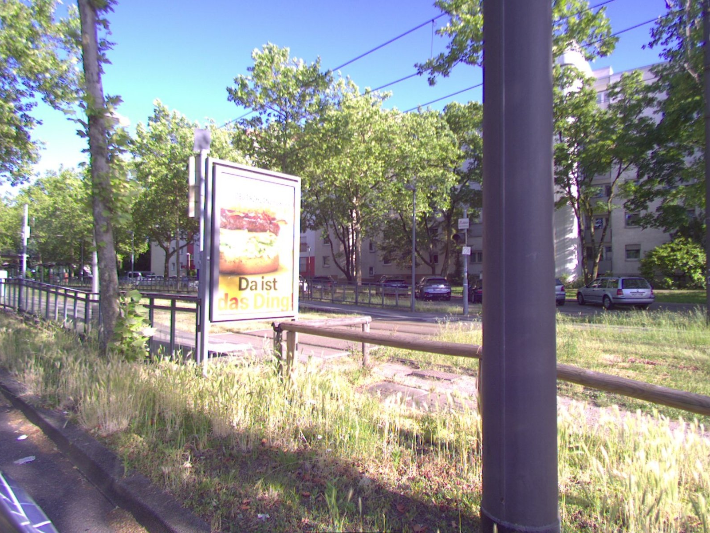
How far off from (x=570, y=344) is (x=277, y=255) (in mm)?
5358

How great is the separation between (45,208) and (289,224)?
5334 cm

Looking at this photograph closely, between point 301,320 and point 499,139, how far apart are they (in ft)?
11.5

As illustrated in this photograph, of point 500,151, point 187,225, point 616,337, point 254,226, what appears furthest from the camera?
point 187,225

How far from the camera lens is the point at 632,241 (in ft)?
124

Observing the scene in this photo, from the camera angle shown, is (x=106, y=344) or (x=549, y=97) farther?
(x=106, y=344)

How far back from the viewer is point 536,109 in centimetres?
190

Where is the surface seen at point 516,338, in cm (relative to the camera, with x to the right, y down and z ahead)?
(342, 148, 939)

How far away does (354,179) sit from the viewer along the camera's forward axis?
2775 cm

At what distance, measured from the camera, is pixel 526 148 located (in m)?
1.93

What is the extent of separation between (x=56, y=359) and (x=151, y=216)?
33659 millimetres

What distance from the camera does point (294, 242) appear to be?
6225 millimetres

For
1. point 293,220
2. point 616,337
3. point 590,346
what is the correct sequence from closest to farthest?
point 293,220 → point 590,346 → point 616,337

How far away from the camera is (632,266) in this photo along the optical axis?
3773cm

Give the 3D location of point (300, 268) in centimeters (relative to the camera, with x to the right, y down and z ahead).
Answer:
(-78, 2, 635)

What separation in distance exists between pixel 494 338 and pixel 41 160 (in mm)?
27716

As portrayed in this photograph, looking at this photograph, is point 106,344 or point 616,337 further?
point 616,337

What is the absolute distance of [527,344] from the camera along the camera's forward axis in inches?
325

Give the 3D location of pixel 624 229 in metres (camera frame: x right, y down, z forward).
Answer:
(23.22, -3.11, 38.10)

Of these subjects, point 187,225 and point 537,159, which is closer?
point 537,159

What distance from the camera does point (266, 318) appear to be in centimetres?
586

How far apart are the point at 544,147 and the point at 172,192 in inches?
1421

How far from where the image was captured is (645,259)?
33432mm
